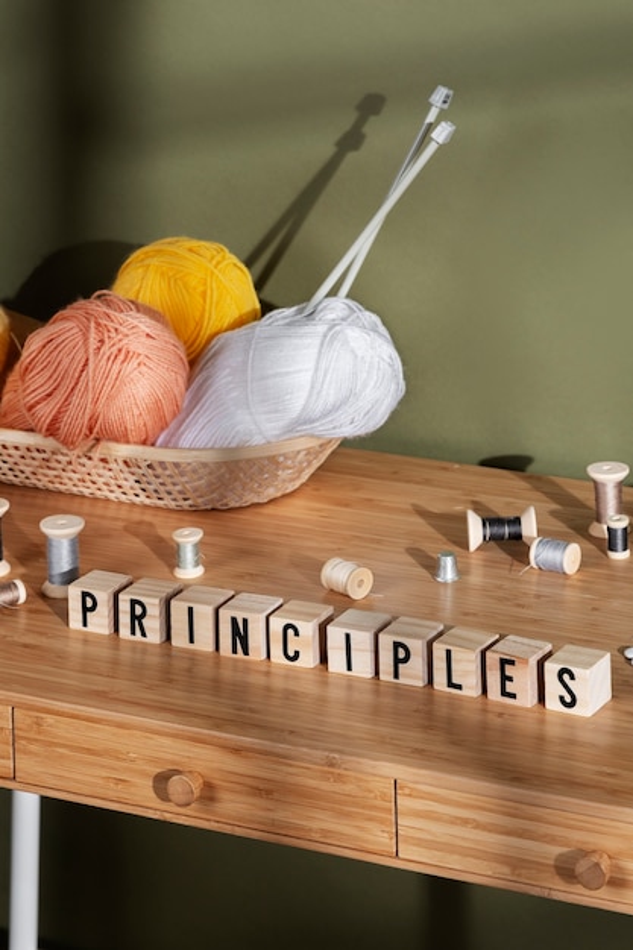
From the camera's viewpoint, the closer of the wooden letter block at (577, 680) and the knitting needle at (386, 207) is the wooden letter block.
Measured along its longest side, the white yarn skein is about 0.15 metres.
